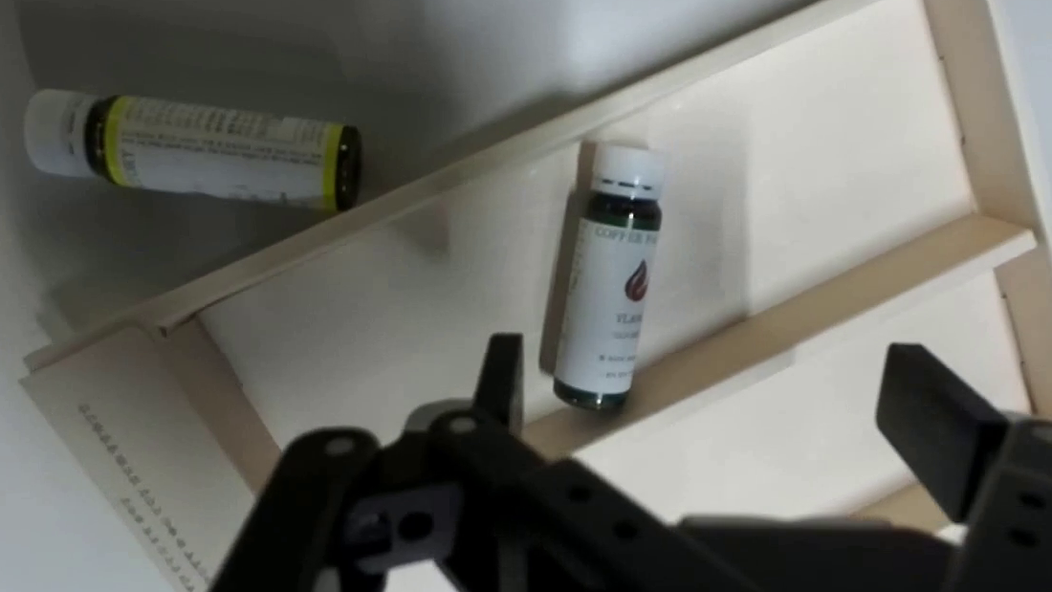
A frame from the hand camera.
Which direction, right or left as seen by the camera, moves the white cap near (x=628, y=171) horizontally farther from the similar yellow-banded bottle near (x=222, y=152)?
right

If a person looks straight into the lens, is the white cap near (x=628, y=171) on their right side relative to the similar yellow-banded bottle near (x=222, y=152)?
no

